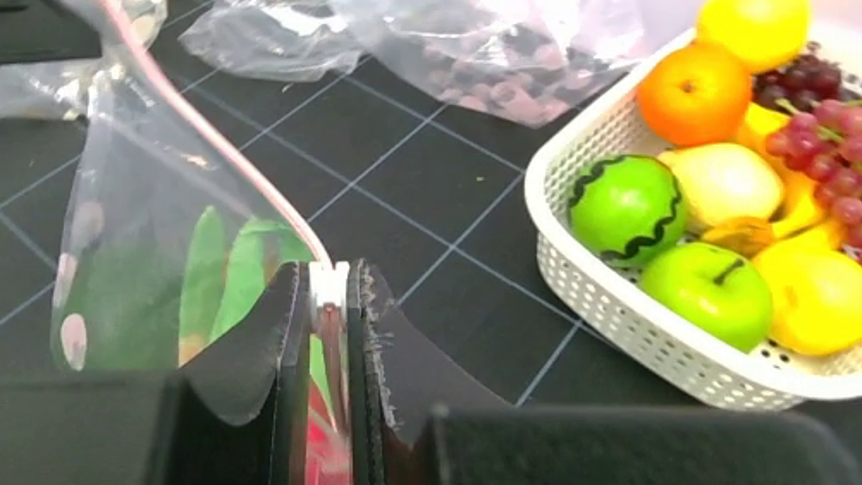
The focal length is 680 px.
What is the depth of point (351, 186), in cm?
57.3
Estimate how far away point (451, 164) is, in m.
0.589
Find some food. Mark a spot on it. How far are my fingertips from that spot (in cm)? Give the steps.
Where the fingertips would meet: at (328, 283), depth ~ 14.9 cm
Food: at (627, 207), depth ~ 45.5 cm
Ahead = object depth - fingertip depth = 45.5 - 14.9 = 30.6 cm
Right of the fingertips ~ 19.6 cm
Down from the fingertips ~ -1.5 cm
Total distance = sqrt(ahead**2 + right**2 + down**2) = sqrt(30.6**2 + 19.6**2 + (-1.5)**2) = 36.4 cm
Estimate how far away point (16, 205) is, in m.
0.563
